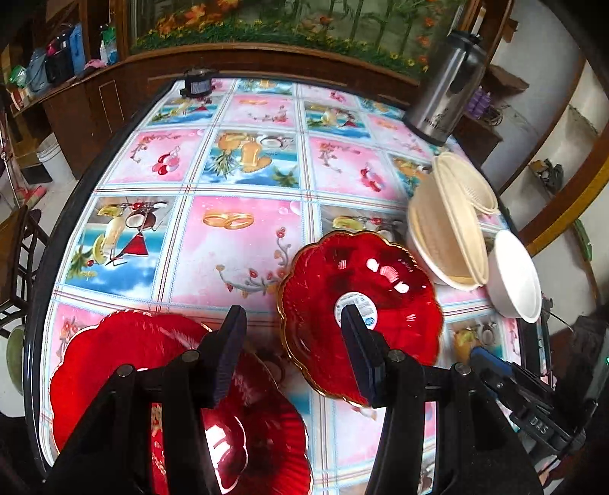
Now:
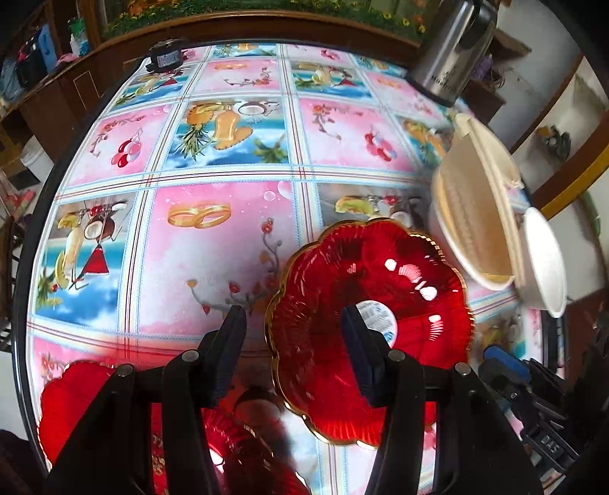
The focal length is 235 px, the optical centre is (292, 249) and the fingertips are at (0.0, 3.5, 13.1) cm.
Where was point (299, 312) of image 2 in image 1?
[302, 296]
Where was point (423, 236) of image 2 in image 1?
[399, 246]
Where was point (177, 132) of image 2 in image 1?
[210, 154]
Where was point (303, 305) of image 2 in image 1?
[305, 291]
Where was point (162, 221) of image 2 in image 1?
[198, 220]
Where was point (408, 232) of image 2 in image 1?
[388, 242]
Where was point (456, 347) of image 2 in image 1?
[428, 335]
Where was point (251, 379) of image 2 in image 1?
[262, 342]
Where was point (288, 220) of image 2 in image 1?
[296, 229]
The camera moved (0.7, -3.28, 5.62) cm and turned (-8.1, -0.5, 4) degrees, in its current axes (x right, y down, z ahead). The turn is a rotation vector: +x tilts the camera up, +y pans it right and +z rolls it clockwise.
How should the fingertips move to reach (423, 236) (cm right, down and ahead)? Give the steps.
In image 1: (399, 246)
Lens distortion: large, but it mostly cancels out here
Corrected for the turn = (399, 246) rotated by (8.1, 0.5, -4) degrees = (401, 205)
Parallax in y = 205 - 236 = -31 px
Pixels from centre = 205 - 249 = -44 px
Depth = (focal length * move down - pixels from centre * move ahead) / parallax = (235 * (-3.28) - (-44) * 5.62) / (-31) = (-770.8 - (-247.28)) / (-31) = -523.52 / (-31) = 16.9 cm
Right of the camera ≈ 10.6 cm
Down from the camera ≈ -1.0 cm
Offset = (right, down, depth) - fingertips = (10.6, -1.0, 16.9) - (0.0, 3.5, 13.1) = (10.6, -4.5, 3.8) cm
Is that point where the fingertips would close? no
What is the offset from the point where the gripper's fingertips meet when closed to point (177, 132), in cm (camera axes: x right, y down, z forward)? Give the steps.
In image 1: (210, 154)
Lens distortion: too large to triangulate
Estimated depth ≈ 21.7 cm
Right of the camera ≈ -13.0 cm
Down from the camera ≈ -13.2 cm
Offset = (right, down, depth) - fingertips = (-13.0, -13.2, 21.7) - (0.0, 3.5, 13.1) = (-13.0, -16.7, 8.6) cm
Is that point where the fingertips would close? no
